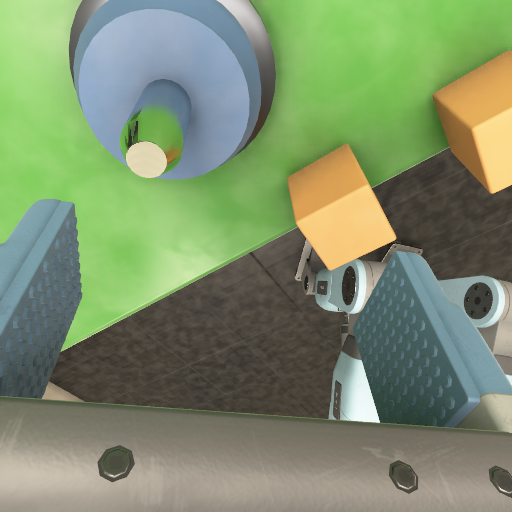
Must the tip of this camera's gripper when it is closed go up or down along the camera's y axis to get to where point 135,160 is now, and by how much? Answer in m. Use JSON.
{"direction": "up", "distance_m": 0.044}

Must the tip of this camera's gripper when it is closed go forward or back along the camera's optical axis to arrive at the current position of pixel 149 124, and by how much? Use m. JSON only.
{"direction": "forward", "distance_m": 0.031}

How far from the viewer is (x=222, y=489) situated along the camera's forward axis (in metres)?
0.06

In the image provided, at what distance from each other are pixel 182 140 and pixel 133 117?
21mm

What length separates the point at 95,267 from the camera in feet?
1.15

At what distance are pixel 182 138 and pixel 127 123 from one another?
0.075ft

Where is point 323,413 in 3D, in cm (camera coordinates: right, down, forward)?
(36.4, 84.8, 219.9)

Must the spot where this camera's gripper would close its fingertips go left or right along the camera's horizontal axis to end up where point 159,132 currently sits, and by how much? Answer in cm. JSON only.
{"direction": "left", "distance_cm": 3.1}

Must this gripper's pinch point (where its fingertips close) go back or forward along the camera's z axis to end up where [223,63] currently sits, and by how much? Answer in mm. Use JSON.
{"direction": "forward", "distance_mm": 68}

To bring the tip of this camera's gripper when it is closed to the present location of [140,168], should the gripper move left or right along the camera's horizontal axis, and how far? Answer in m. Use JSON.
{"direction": "left", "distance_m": 0.040}

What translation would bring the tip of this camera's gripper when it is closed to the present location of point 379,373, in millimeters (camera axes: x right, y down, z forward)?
(45, 31, -5)

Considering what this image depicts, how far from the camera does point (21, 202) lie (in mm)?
307

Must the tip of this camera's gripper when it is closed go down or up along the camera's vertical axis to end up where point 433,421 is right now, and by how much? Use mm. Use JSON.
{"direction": "down", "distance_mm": 34}

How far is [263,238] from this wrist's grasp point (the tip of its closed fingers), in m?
0.21

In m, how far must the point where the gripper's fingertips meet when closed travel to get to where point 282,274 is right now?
1.42

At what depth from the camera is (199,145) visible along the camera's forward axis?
22.5 centimetres

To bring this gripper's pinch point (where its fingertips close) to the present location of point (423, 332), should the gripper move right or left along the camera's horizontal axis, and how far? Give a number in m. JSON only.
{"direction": "right", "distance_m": 0.051}

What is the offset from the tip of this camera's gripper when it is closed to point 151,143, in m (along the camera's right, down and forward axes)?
(-0.034, -0.049, 0.027)

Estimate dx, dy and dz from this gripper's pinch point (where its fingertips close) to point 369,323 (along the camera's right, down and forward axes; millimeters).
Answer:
(45, 17, 6)

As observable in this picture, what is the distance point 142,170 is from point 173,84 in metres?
0.06
